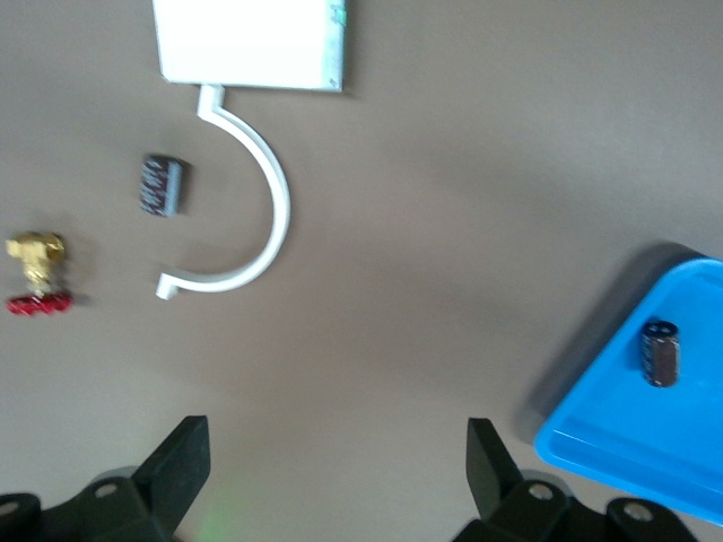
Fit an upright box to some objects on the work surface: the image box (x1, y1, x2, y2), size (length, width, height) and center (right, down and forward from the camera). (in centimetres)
1. white curved hook: [156, 85, 290, 299]; [19.3, 9.7, 2.4]; [-11.1, -5.1, 38.6] cm
2. brass valve: [7, 233, 66, 297]; [5.7, 3.6, 2.3]; [-29.9, -1.0, 41.2] cm

